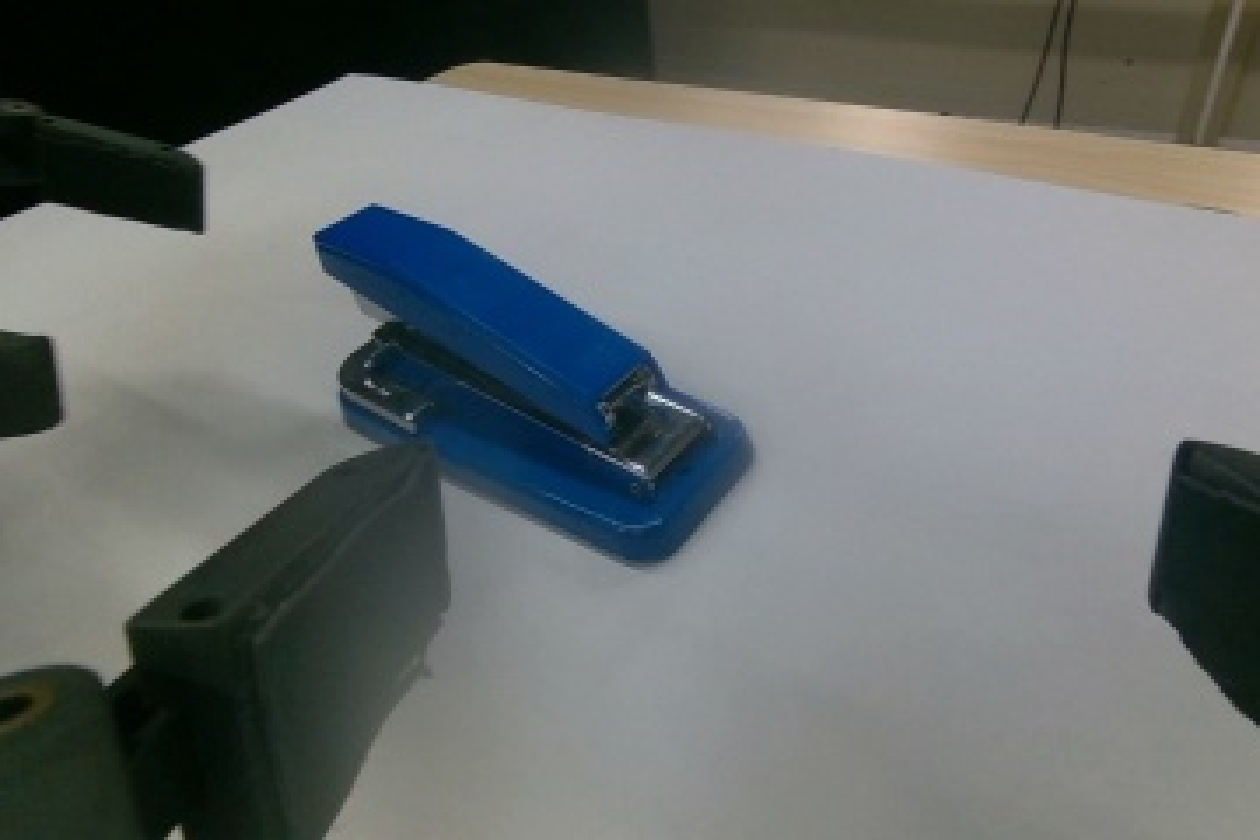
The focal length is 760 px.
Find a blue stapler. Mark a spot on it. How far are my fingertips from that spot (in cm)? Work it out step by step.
Where the fingertips would meet: at (787, 463), depth ~ 11.2 cm
Blue stapler: at (495, 376), depth ~ 19.8 cm
Ahead = object depth - fingertip depth = 19.8 - 11.2 = 8.6 cm
Right of the fingertips ~ -6.9 cm
Down from the fingertips ~ -1.8 cm
Distance = sqrt(ahead**2 + right**2 + down**2) = sqrt(8.6**2 + (-6.9)**2 + (-1.8)**2) = 11.2 cm
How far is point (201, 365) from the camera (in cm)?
28.0
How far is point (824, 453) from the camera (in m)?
0.207
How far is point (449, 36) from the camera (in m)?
0.952
